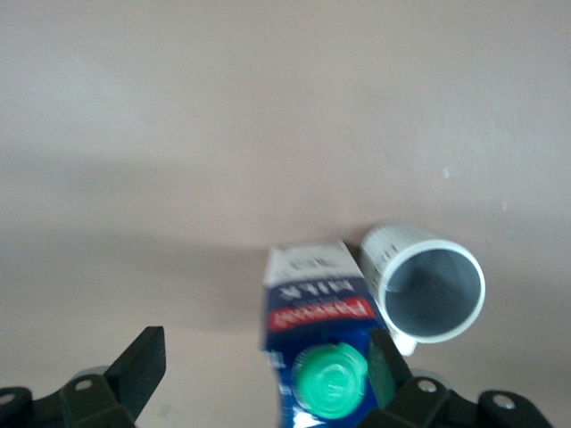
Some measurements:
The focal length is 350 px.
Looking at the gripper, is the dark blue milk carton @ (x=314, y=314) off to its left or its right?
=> Right
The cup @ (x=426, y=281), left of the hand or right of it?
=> Right
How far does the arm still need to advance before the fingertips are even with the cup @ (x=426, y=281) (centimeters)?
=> 17 centimeters
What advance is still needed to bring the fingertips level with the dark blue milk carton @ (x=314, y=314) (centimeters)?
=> 5 centimeters
